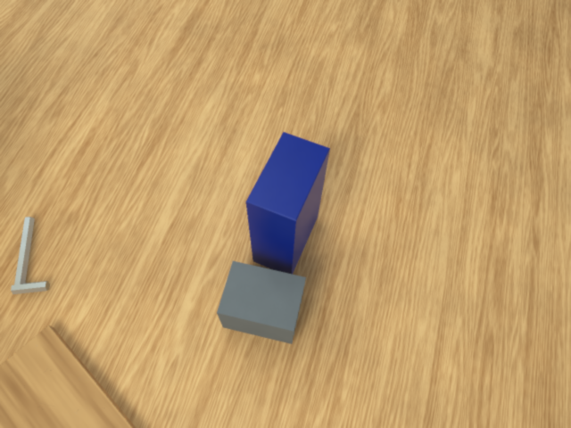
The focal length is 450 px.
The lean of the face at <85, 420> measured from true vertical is 90°.
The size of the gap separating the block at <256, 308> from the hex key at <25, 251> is 0.161 metres.
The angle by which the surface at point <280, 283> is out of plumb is 90°.
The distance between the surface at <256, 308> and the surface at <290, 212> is 0.088 metres.
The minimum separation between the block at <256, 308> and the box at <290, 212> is 0.014 metres.
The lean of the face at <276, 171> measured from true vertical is 90°.
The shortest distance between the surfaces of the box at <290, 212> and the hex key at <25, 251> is 0.184 metres.
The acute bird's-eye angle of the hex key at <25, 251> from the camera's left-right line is 83°.
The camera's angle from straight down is 28°.
